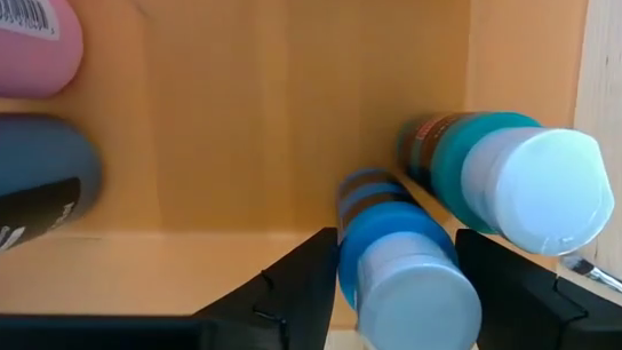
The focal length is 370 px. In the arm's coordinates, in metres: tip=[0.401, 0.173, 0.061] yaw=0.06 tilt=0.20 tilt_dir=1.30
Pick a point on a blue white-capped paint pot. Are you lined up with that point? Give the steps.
Blue white-capped paint pot: at (403, 270)
Where the gripper would land: (395, 244)
Offset right in the image ≈ -0.004 m
Offset up in the image ≈ 0.006 m (measured parallel to the ground, though from here the point appears below the landing spot)
Image right, in the arm's axes = (cos(yaw), sin(yaw)) = (cos(0.06), sin(0.06)) = (0.998, 0.060)
Image up, in the arm's axes = (-sin(yaw), cos(yaw)) = (-0.060, 0.998)
Move = offset right × image right + offset up × image up = -0.004 × (0.998, 0.060) + 0.006 × (-0.060, 0.998) = (-0.004, 0.006) m
New position = tip + move = (0.401, 0.173) + (-0.004, 0.006) = (0.397, 0.179) m
Distance to move = √((-0.004)² + 0.006²) = 0.007 m
Lined up (within 0.02 m)? 0.007 < 0.02, so yes
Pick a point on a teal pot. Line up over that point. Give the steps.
Teal pot: at (507, 176)
Where the gripper would land: (395, 244)
Offset right in the image ≈ 0.017 m
Offset up in the image ≈ 0.025 m
Image right, in the arm's axes = (cos(yaw), sin(yaw)) = (cos(0.06), sin(0.06)) = (0.998, 0.060)
Image up, in the arm's axes = (-sin(yaw), cos(yaw)) = (-0.060, 0.998)
Move = offset right × image right + offset up × image up = 0.017 × (0.998, 0.060) + 0.025 × (-0.060, 0.998) = (0.015, 0.026) m
New position = tip + move = (0.401, 0.173) + (0.015, 0.026) = (0.416, 0.199) m
Distance to move = √(0.015² + 0.026²) = 0.030 m
Already lined up (within 0.02 m)? 0.030 ≥ 0.02, so no
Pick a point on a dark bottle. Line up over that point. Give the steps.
Dark bottle: at (38, 193)
Where the gripper would land: (395, 244)
Offset right in the image ≈ -0.117 m
Offset up in the image ≈ 0.012 m
Image right, in the arm's axes = (cos(yaw), sin(yaw)) = (cos(0.06), sin(0.06)) = (0.998, 0.060)
Image up, in the arm's axes = (-sin(yaw), cos(yaw)) = (-0.060, 0.998)
Move = offset right × image right + offset up × image up = -0.117 × (0.998, 0.060) + 0.012 × (-0.060, 0.998) = (-0.117, 0.005) m
New position = tip + move = (0.401, 0.173) + (-0.117, 0.005) = (0.284, 0.178) m
Distance to move = √((-0.117)² + 0.005²) = 0.117 m
Already lined up (within 0.02 m)? 0.117 ≥ 0.02, so no
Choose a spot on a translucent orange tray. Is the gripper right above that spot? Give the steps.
Translucent orange tray: at (256, 108)
Where the gripper would land: (395, 244)
Offset right in the image ≈ -0.052 m
Offset up in the image ≈ 0.042 m
Image right, in the arm's axes = (cos(yaw), sin(yaw)) = (cos(0.06), sin(0.06)) = (0.998, 0.060)
Image up, in the arm's axes = (-sin(yaw), cos(yaw)) = (-0.060, 0.998)
Move = offset right × image right + offset up × image up = -0.052 × (0.998, 0.060) + 0.042 × (-0.060, 0.998) = (-0.054, 0.039) m
New position = tip + move = (0.401, 0.173) + (-0.054, 0.039) = (0.347, 0.212) m
Distance to move = √((-0.054)² + 0.039²) = 0.067 m
Lined up (within 0.02 m)? 0.067 ≥ 0.02, so no
